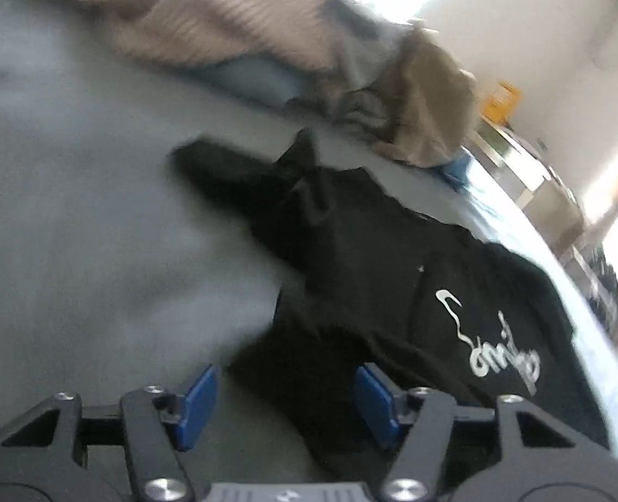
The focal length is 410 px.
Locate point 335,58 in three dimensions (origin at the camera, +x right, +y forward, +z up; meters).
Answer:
(0.040, 0.529, 0.273)

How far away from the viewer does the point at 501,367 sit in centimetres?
33.2

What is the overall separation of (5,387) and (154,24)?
1.589 feet

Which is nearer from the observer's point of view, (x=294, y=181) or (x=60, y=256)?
(x=60, y=256)

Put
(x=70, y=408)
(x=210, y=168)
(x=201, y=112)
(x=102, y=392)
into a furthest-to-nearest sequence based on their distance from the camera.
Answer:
(x=201, y=112) → (x=210, y=168) → (x=102, y=392) → (x=70, y=408)

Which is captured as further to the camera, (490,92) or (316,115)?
(490,92)

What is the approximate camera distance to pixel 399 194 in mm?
550

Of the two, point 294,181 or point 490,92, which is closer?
point 294,181

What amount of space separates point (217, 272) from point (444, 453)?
185 millimetres

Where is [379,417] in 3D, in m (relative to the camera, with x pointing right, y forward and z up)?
(0.020, 0.106, -0.046)

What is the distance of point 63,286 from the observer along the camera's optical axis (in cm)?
16.7

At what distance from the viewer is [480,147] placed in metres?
2.263

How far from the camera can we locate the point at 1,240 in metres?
0.161

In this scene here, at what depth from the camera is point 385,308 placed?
29.4 centimetres

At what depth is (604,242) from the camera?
5.938 ft

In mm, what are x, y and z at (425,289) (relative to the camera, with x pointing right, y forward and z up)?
(105, 354, -33)

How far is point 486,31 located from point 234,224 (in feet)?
8.315

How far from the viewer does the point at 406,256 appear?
0.380m

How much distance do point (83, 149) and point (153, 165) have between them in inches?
2.14

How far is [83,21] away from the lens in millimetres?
446

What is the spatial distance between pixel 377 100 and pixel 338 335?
556mm

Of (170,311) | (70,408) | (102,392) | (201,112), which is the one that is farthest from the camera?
(201,112)

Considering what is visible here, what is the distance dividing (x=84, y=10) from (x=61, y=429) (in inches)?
26.03
